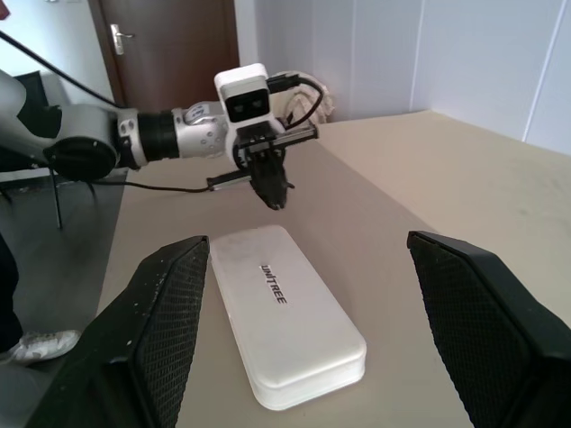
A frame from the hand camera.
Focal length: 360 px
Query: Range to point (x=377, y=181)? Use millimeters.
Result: 555
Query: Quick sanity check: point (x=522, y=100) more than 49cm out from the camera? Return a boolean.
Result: true
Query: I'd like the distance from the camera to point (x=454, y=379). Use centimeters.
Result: 7.7
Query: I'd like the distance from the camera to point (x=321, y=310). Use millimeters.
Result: 294
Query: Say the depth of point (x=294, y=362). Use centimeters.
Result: 24.9
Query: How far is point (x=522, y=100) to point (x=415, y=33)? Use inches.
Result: 12.9
